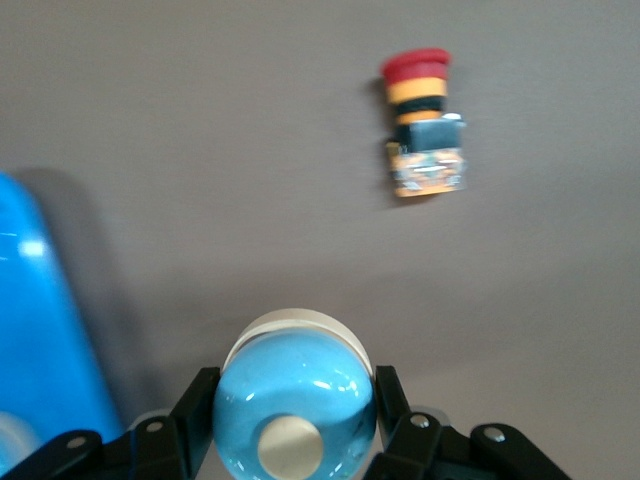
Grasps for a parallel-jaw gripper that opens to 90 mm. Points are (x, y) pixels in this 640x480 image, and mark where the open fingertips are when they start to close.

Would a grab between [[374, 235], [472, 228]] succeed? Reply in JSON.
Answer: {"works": false, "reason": "misses"}

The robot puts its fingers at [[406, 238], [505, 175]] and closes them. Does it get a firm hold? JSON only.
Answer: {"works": false, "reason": "slips"}

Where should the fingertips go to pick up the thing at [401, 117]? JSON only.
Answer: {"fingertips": [[366, 135], [466, 127]]}

